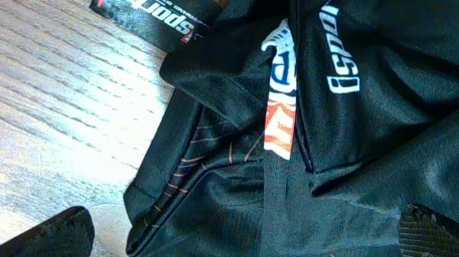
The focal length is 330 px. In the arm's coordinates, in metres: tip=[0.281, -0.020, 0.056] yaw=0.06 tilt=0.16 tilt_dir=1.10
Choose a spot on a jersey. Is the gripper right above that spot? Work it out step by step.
Jersey: at (376, 76)
Going straight down, the gripper lands at: (234, 138)
Gap right in the picture ≈ 0.063 m
Gap up in the picture ≈ 0.030 m
Picture right, in the arm's axes = (cos(yaw), sin(yaw)) = (cos(0.06), sin(0.06)) = (0.998, 0.060)
Picture up, in the arm's axes = (-sin(yaw), cos(yaw)) = (-0.060, 0.998)
Move = gap right * picture right + gap up * picture up = 0.063 * (0.998, 0.060) + 0.030 * (-0.060, 0.998) = (0.061, 0.034) m
New position = tip + move = (0.281, -0.020) + (0.061, 0.034) = (0.342, 0.014) m
Distance to move = sqrt(0.061^2 + 0.034^2) = 0.070 m
Lined up (within 0.02 m)? 0.070 >= 0.02, so no
